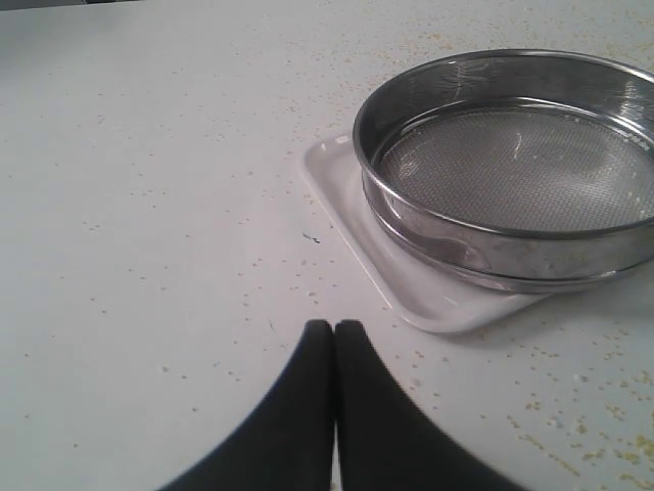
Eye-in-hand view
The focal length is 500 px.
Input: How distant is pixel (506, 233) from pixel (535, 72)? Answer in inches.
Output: 7.2 in
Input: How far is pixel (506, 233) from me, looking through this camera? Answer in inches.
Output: 9.5 in
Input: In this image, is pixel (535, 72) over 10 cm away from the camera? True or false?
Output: true
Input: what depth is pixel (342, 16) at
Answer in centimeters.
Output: 58.7 cm
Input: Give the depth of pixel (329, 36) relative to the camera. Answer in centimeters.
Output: 55.3 cm
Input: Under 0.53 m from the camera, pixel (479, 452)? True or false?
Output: true
